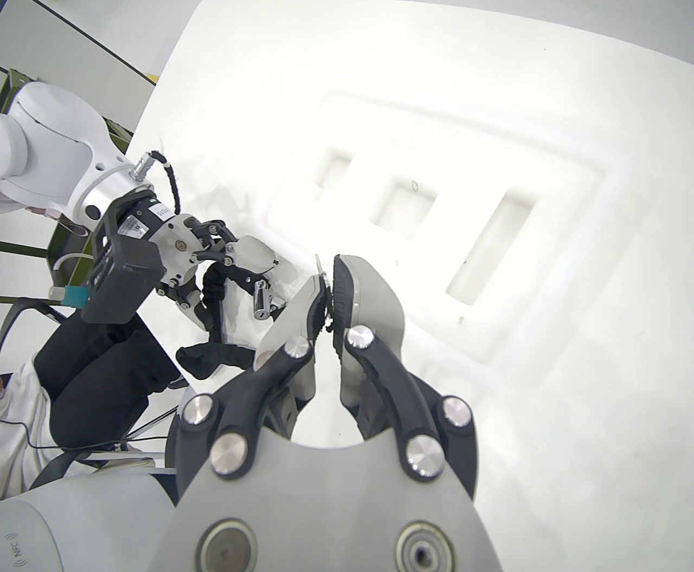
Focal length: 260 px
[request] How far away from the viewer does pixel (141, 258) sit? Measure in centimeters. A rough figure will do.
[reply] 18cm
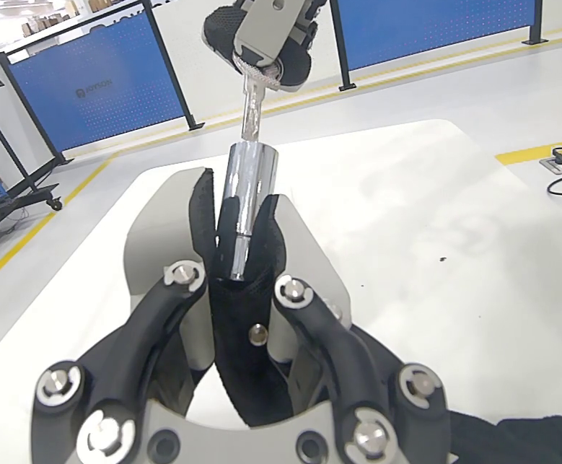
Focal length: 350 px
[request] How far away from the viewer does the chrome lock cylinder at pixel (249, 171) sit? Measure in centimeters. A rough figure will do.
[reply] 12cm
